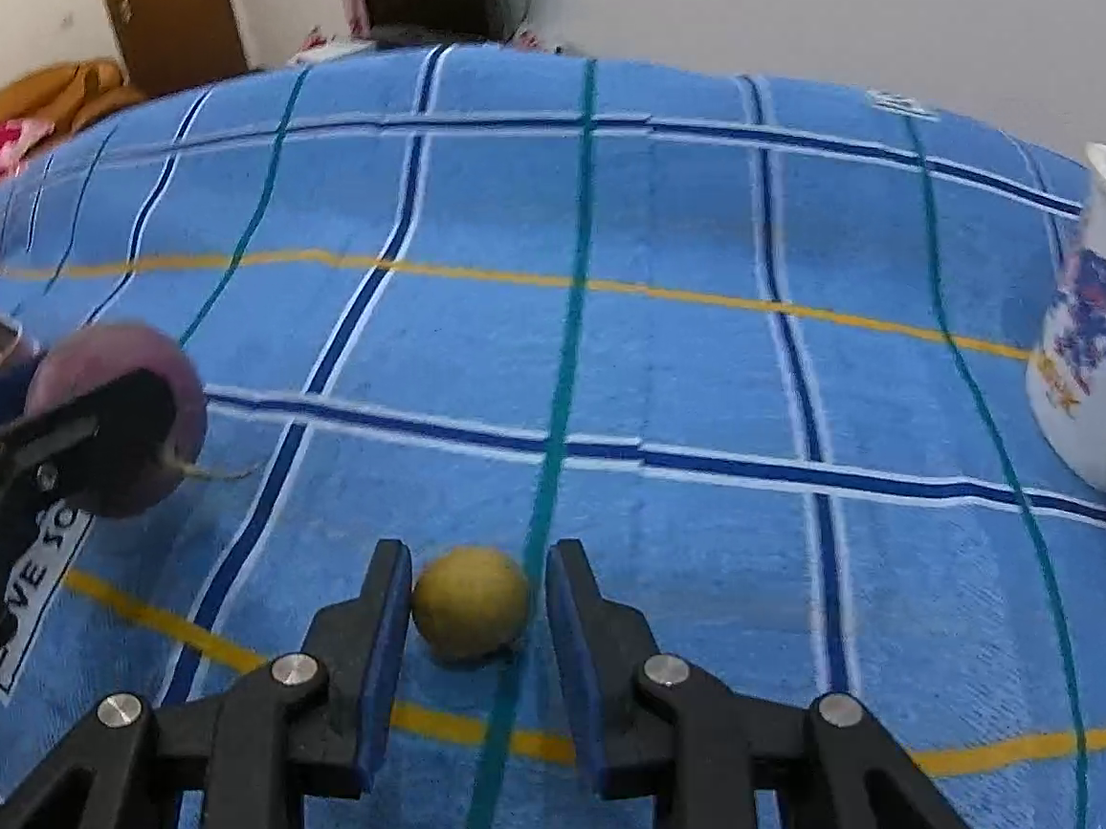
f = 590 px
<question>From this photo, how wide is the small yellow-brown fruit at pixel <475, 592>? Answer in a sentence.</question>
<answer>Side to side, the width of the small yellow-brown fruit at pixel <475, 592> is about 2.4 centimetres.</answer>
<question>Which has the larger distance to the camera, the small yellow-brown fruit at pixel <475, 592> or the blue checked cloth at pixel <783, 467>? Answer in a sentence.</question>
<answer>Seen from the camera, of the small yellow-brown fruit at pixel <475, 592> and the blue checked cloth at pixel <783, 467> the further one is the blue checked cloth.</answer>
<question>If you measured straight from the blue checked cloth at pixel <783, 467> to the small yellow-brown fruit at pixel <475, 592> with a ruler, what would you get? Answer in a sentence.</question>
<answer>The actual distance between the blue checked cloth at pixel <783, 467> and the small yellow-brown fruit at pixel <475, 592> is close to 9.5 centimetres.</answer>
